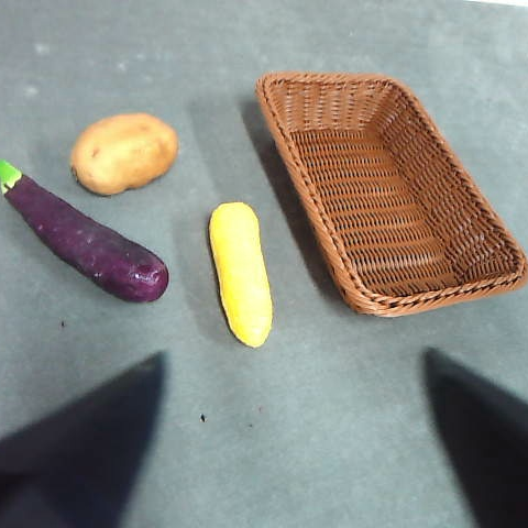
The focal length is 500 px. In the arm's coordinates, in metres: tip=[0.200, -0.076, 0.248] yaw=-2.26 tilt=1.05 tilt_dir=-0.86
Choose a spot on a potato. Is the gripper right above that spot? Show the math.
Potato: pixel (124, 151)
Where the gripper would land: below the picture
Gap right in the picture ≈ -0.095 m
Gap up in the picture ≈ 0.272 m
Picture right, in the arm's axes = (cos(yaw), sin(yaw)) = (cos(-2.26), sin(-2.26)) = (-0.636, -0.772)
Picture up, in the arm's axes = (-sin(yaw), cos(yaw)) = (0.772, -0.636)
Move = gap right * picture right + gap up * picture up = -0.095 * (-0.636, -0.772) + 0.272 * (0.772, -0.636) = (0.270, -0.100) m
Goal = tip + move = (0.200, -0.076) + (0.270, -0.100) = (0.470, -0.176) m
Length of the move = sqrt(0.270^2 + (-0.100)^2) = 0.288 m
Lined up (within 0.02 m)? 0.288 >= 0.02, so no
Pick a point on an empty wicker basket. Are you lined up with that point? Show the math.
Empty wicker basket: pixel (492, 244)
Where the gripper would land: below the picture
Gap right in the picture ≈ 0.247 m
Gap up in the picture ≈ 0.246 m
Picture right, in the arm's axes = (cos(yaw), sin(yaw)) = (cos(-2.26), sin(-2.26)) = (-0.636, -0.772)
Picture up, in the arm's axes = (-sin(yaw), cos(yaw)) = (0.772, -0.636)
Move = gap right * picture right + gap up * picture up = 0.247 * (-0.636, -0.772) + 0.246 * (0.772, -0.636) = (0.033, -0.347) m
Goal = tip + move = (0.200, -0.076) + (0.033, -0.347) = (0.233, -0.423) m
Length of the move = sqrt(0.033^2 + (-0.347)^2) = 0.349 m
Lined up (within 0.02 m)? 0.349 >= 0.02, so no
